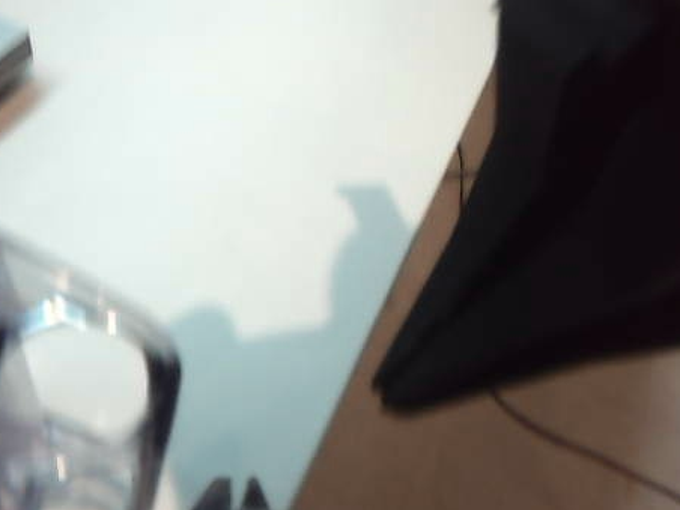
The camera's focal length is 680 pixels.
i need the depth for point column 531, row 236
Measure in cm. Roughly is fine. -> 13 centimetres
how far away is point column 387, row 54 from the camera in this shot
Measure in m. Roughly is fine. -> 0.31 metres
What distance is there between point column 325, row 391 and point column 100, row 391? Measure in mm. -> 66 millimetres
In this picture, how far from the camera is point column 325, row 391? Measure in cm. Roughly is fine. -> 21 centimetres
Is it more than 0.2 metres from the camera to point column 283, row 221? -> Yes
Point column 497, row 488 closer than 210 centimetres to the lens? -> Yes
